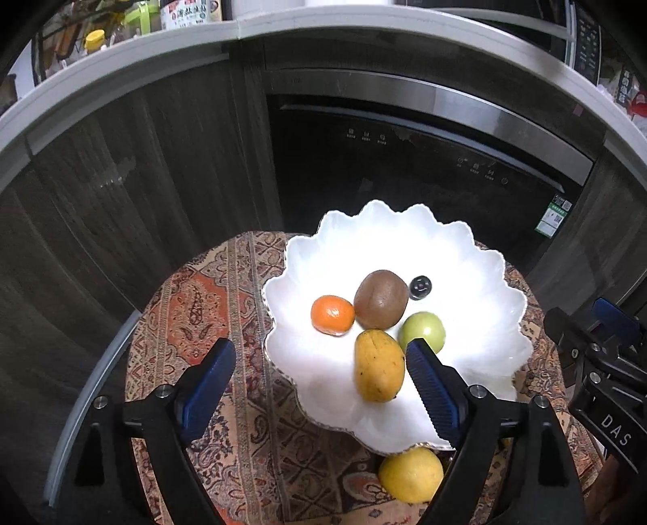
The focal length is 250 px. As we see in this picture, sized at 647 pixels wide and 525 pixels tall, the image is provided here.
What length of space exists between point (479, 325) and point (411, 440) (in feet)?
0.549

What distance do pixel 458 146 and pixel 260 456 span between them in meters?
0.481

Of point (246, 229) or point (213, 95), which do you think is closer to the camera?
point (213, 95)

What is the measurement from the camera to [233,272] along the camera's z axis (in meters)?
0.333

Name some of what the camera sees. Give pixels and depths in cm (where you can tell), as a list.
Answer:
- yellow lemon [411, 475]: 14.2 cm
- brown kiwi [381, 299]: 24.2 cm
- dark grape [421, 287]: 27.7 cm
- yellow mango [379, 366]: 21.2 cm
- orange tangerine [333, 315]: 24.0 cm
- green apple [423, 332]

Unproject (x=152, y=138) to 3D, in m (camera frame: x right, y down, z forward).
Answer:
(-0.246, -0.201, 0.263)

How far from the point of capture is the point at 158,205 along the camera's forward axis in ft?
1.081

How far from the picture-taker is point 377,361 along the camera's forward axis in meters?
0.215

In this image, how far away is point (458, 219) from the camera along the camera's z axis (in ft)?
1.325

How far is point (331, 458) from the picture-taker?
0.193m

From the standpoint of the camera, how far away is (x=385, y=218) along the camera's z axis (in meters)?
0.309

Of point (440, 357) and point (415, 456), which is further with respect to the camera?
point (440, 357)

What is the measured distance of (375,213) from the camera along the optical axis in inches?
12.12

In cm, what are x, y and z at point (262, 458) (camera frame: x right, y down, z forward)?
(-5.6, 18.0, 18.9)

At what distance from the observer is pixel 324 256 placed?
0.292 m

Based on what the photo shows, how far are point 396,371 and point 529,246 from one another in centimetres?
38.8

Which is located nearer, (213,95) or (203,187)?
(213,95)

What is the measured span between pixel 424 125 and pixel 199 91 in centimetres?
37.1
